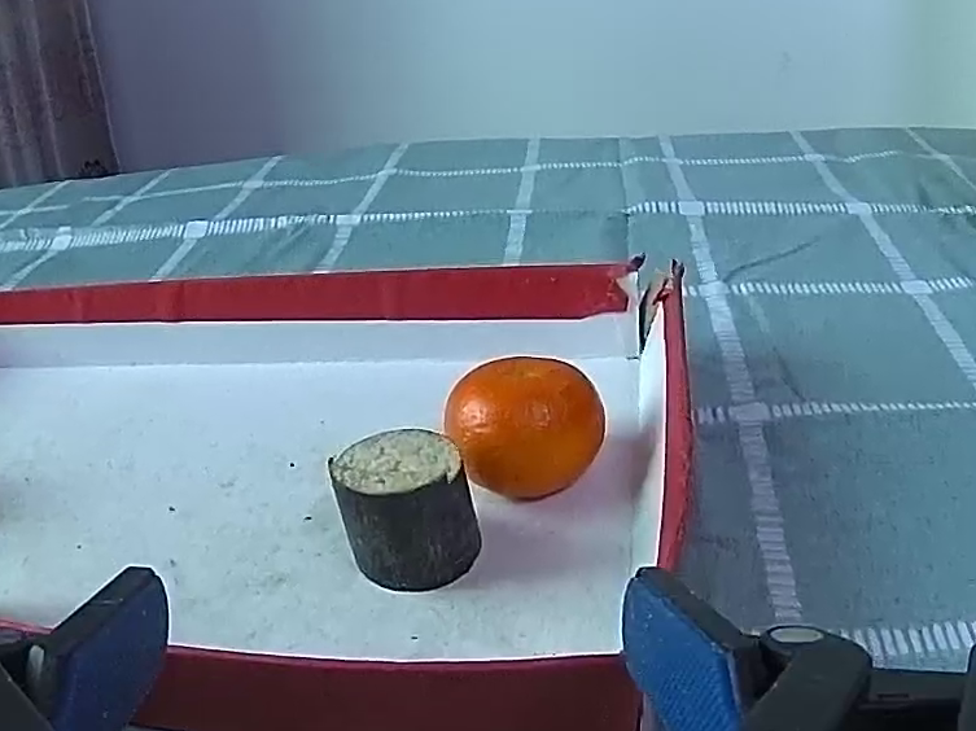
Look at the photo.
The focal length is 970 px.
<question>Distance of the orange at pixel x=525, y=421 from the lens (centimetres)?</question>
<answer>26.0cm.</answer>
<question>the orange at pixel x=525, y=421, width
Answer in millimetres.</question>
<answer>45mm.</answer>
